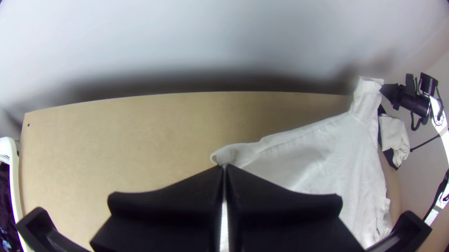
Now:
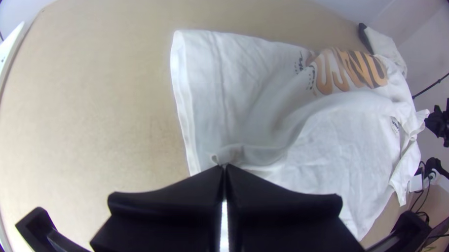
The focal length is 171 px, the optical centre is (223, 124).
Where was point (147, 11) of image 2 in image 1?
hidden
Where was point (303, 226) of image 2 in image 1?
on the gripper
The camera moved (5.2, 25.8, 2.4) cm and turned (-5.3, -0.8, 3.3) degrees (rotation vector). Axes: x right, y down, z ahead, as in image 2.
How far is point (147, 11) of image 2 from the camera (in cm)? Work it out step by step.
Match in image 1: hidden, so can't triangulate
Estimated depth ≈ 18.0 cm
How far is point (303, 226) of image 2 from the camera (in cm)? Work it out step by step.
Match in image 1: it moves with the camera, so can't triangulate
Estimated depth ≈ 3.8 cm
